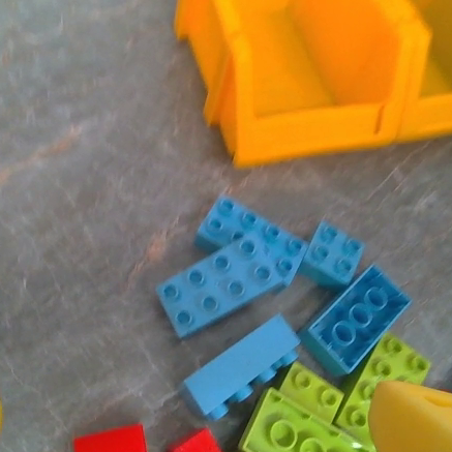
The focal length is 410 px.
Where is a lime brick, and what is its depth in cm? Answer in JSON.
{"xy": [302, 387], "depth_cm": 21.2}
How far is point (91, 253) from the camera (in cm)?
25.0
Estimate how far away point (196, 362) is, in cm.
23.3
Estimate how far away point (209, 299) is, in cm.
21.9
